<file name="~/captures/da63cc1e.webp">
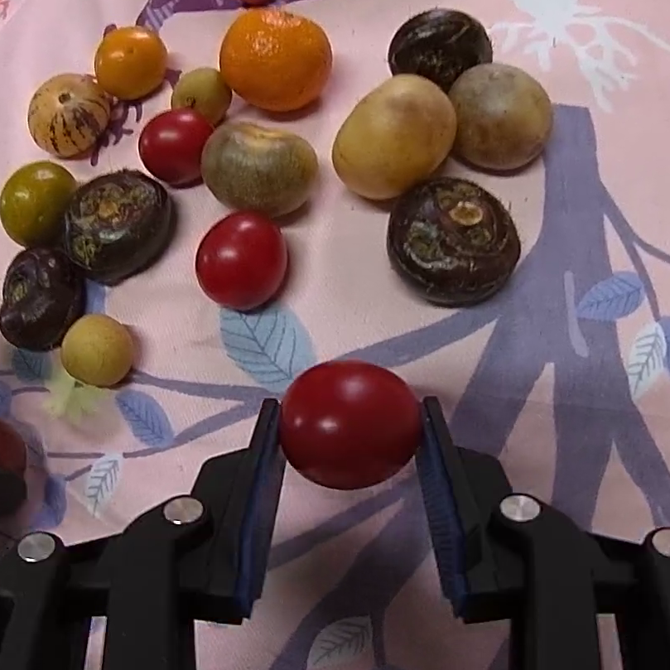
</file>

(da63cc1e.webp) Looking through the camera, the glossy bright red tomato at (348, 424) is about 104 mm away.
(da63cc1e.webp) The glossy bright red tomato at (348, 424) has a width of 31 mm.
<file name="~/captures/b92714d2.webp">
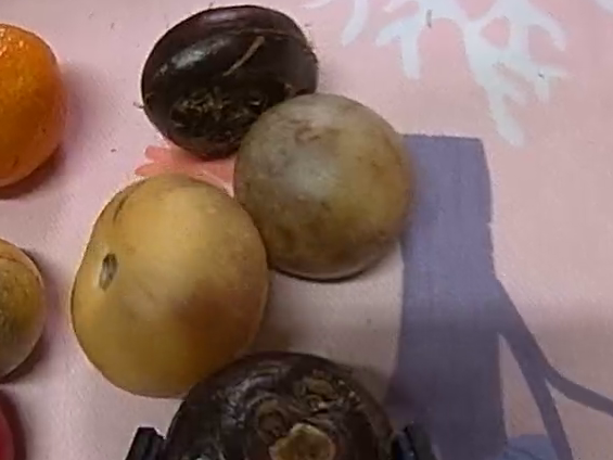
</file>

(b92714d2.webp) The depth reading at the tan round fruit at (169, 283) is 122 mm.
